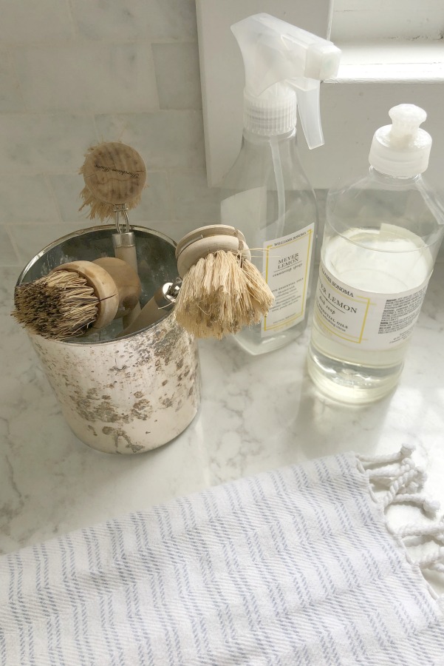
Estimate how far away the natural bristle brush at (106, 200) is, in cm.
37.0
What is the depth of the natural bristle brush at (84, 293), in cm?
33.1
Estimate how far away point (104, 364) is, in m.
0.404
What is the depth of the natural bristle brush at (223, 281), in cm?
31.7
